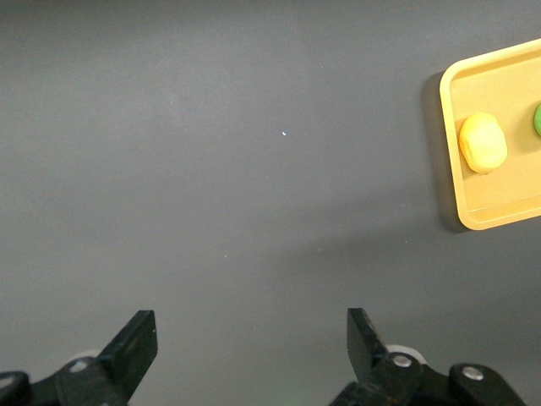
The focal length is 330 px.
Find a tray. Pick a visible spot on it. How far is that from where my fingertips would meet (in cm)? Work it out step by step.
Where the fingertips would meet: at (252, 330), depth ≈ 16.4 cm
Tray: at (496, 84), depth ≈ 50.2 cm
Ahead = object depth − fingertip depth = 50.2 − 16.4 = 33.8 cm
Right of the fingertips ≈ 35.6 cm
Down from the fingertips ≈ -25.2 cm
Total distance = √(ahead² + right² + down²) = √(33.8² + 35.6² + (-25.2)²) = 55.2 cm
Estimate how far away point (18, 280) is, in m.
0.567
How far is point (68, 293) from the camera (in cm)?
57.3
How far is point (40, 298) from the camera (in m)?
0.574
